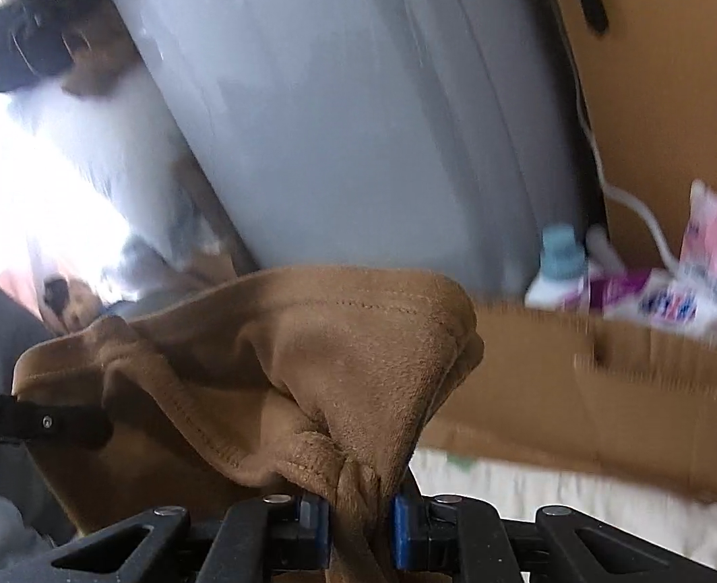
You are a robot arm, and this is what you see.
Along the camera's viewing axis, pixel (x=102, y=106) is 69.9 centimetres out.
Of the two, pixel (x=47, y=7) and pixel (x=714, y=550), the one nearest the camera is pixel (x=714, y=550).
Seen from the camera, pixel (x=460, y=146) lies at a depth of 53.6 centimetres.
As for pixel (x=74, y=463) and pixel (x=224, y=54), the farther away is pixel (x=224, y=54).
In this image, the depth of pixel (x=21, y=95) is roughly 71.2 centimetres.
